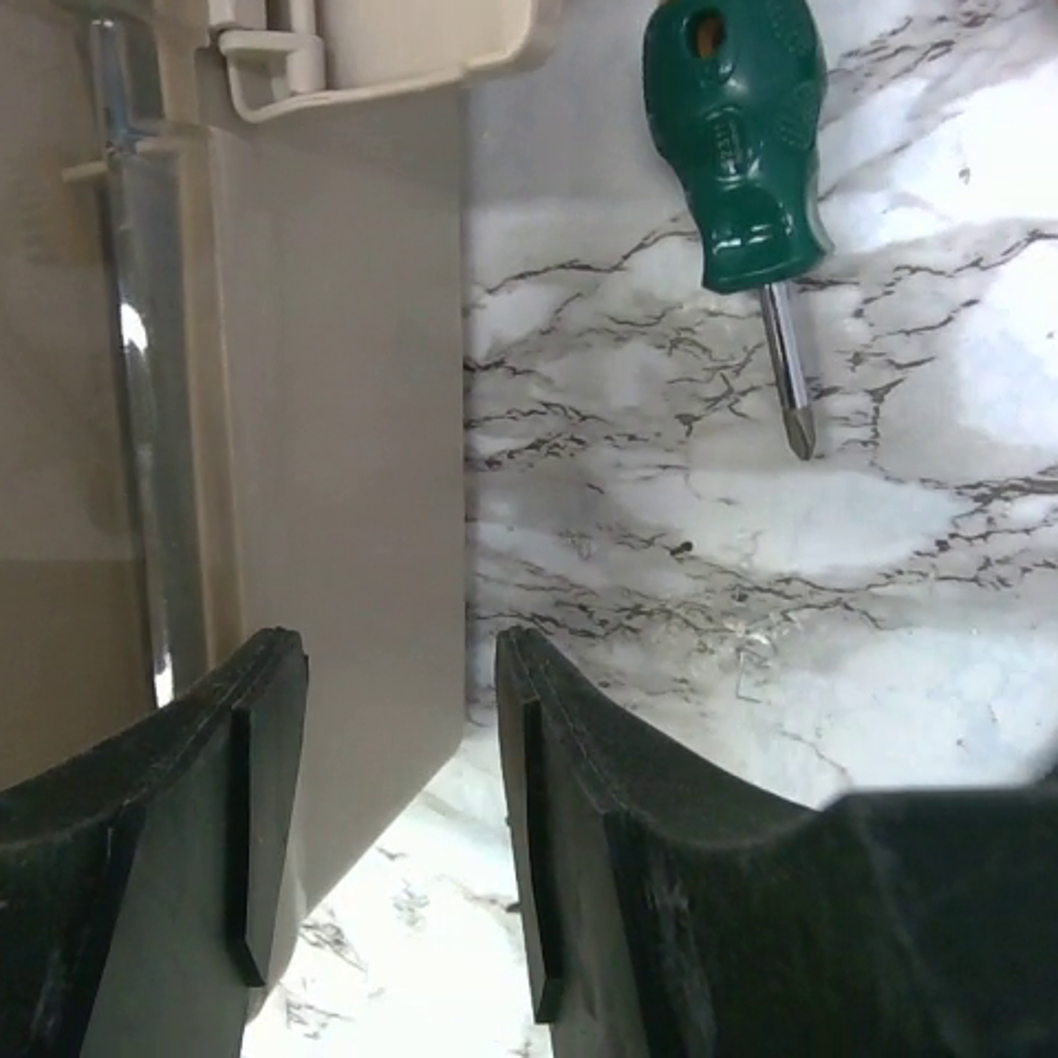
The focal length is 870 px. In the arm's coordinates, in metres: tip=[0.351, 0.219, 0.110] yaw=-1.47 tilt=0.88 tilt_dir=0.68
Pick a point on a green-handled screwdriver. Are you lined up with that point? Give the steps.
Green-handled screwdriver: pixel (732, 67)
Spot straight below the gripper: (608, 556)
Offset right in the picture ≈ 0.037 m
Offset up in the picture ≈ 0.103 m
Picture right, in the arm's axes = (cos(yaw), sin(yaw)) = (cos(-1.47), sin(-1.47)) = (0.101, -0.995)
Picture up, in the arm's axes = (-sin(yaw), cos(yaw)) = (0.995, 0.101)
Move = offset right · picture right + offset up · picture up = 0.037 · (0.101, -0.995) + 0.103 · (0.995, 0.101) = (0.106, -0.026) m
New position = tip + move = (0.351, 0.219) + (0.106, -0.026) = (0.457, 0.193) m
Length of the move = √(0.106² + (-0.026)²) = 0.109 m
Lined up (within 0.02 m)? 0.109 ≥ 0.02, so no
